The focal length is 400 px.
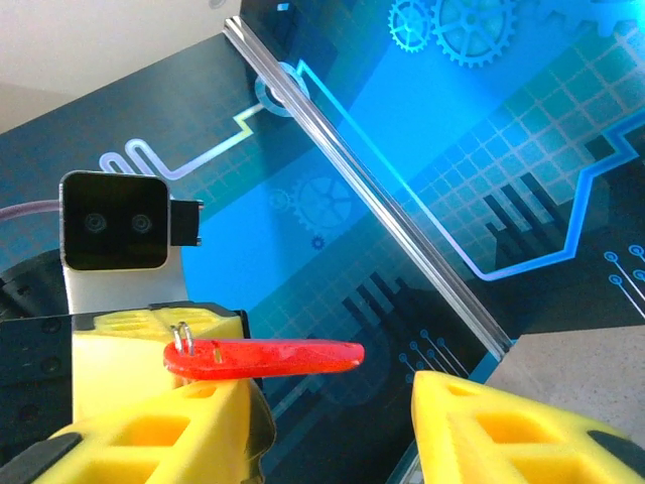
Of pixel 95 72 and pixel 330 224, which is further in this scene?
pixel 95 72

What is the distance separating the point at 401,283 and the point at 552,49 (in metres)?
0.52

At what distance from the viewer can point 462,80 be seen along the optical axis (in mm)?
593

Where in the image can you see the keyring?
[183, 336]

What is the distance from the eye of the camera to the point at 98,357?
0.10 metres

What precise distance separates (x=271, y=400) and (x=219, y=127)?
22.07 inches

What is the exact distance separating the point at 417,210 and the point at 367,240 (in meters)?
0.13

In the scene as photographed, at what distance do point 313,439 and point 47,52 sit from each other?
173.4 centimetres

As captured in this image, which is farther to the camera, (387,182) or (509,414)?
(387,182)

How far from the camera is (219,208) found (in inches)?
31.01

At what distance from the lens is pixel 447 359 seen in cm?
85.2

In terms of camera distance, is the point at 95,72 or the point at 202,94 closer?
the point at 202,94

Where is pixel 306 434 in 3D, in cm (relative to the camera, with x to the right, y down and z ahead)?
(-3.1, 34.5, 72.1)

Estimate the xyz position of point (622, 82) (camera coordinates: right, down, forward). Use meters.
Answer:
(0.342, -0.188, 0.447)

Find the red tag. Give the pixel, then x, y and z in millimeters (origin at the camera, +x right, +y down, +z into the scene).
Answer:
[270, 358], at (-12, 24, 86)

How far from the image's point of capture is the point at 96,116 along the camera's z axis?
0.76 metres

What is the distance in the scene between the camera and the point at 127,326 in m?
0.12

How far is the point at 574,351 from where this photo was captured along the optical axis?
0.66m

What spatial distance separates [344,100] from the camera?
31.84 inches
